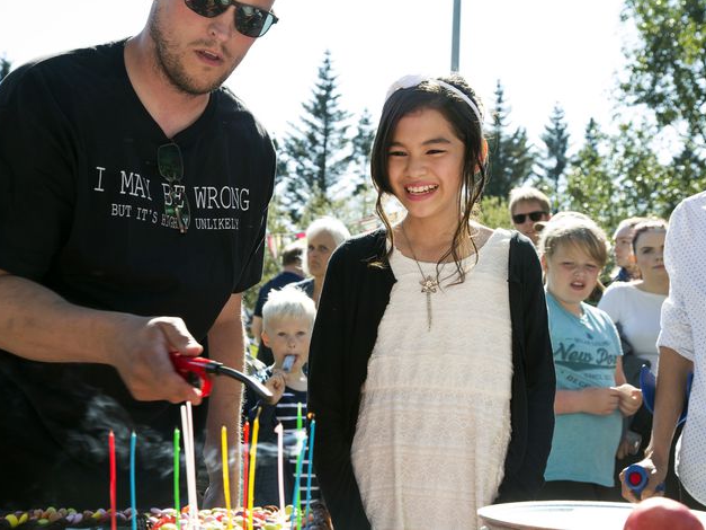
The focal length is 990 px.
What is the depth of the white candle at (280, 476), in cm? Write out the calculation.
Edge pixels: (278, 423), (281, 515)
Actual size ~ 16.1 cm
Apparent size = sqrt((281 - 278)**2 + (515 - 423)**2) = 92 px
Depth = focal length * actual size / apparent size = 990 * 16.1 / 92 = 173.3 cm
